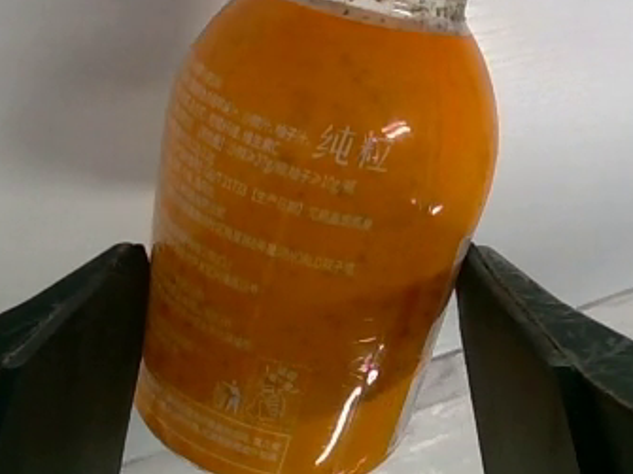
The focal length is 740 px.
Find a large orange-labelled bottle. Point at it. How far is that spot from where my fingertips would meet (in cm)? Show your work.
Where the fingertips would meet: at (303, 259), depth: about 14.9 cm
Large orange-labelled bottle: at (329, 138), depth: about 10.8 cm
Ahead = object depth - fingertip depth = 10.8 - 14.9 = -4.1 cm
Right of the fingertips: about 0.5 cm
Down from the fingertips: about -2.2 cm
Distance = sqrt(ahead^2 + right^2 + down^2) = sqrt((-4.1)^2 + 0.5^2 + (-2.2)^2) = 4.7 cm
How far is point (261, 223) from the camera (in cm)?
11.4
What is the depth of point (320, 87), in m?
0.109
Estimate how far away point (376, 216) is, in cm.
11.3
